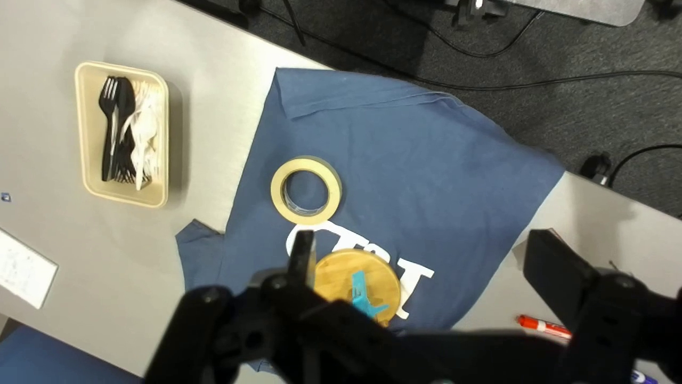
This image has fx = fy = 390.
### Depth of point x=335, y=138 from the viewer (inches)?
~24.2 inches.

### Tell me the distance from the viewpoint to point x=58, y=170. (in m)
~0.745 meters.

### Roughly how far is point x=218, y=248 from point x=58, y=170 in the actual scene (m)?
~0.344 meters.

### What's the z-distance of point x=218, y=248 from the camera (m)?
~0.722 meters.

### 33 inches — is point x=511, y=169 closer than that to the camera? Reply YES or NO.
YES.

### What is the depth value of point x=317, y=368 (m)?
~0.099 meters.

